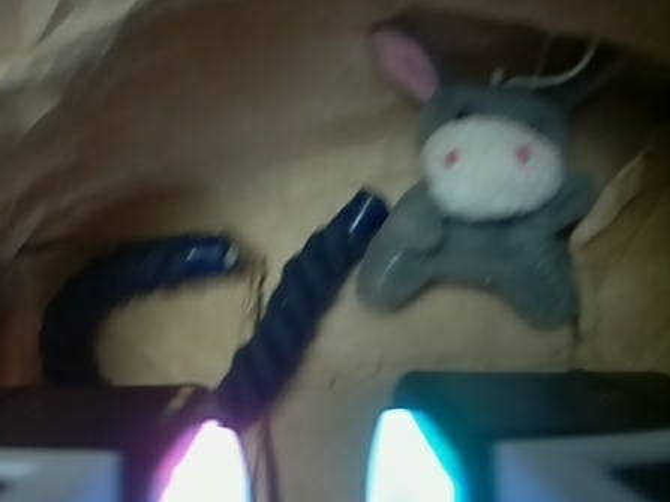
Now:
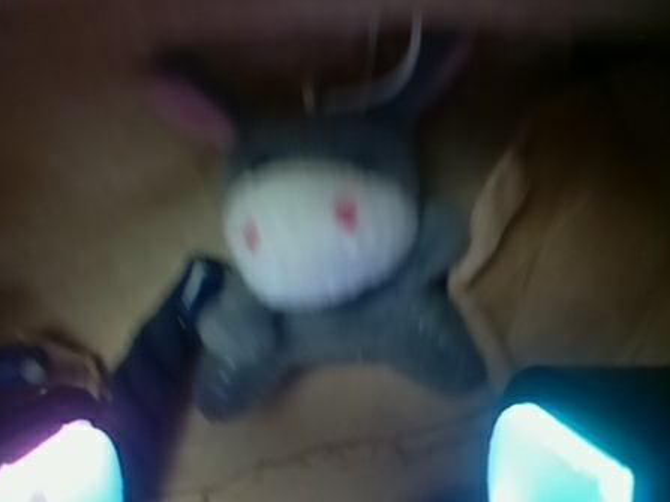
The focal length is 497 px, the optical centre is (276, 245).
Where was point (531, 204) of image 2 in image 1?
[639, 197]
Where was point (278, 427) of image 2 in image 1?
[402, 333]
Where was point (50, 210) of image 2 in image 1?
[251, 130]
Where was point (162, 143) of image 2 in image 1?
[359, 93]
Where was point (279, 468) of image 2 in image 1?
[397, 364]
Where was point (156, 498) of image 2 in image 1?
[291, 373]
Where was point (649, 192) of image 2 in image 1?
out of view
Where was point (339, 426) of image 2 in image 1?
[452, 339]
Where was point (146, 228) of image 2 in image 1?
[323, 159]
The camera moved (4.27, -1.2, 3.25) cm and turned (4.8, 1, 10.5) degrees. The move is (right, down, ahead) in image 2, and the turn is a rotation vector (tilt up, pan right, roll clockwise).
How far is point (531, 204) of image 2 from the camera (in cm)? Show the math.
In image 1: (639, 197)
Lens distortion: too large to triangulate
Estimated depth ≈ 10.7 cm
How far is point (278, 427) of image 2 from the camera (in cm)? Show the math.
In image 1: (402, 333)
Lens distortion: small
With the camera's turn undone = (402, 333) rotated by (-4.8, -1, -10.5) degrees = (413, 352)
Shift in x = 413 − 278 = 135 px
Pixels from centre = 413 − 276 = 137 px
Depth = (focal length × move right − pixels from centre × move ahead) ÷ shift = (497 × 4.27 − 137 × 3.25) ÷ 135 = (2122.19 − 445.25) ÷ 135 = 1676.94 ÷ 135 = 12.4 cm
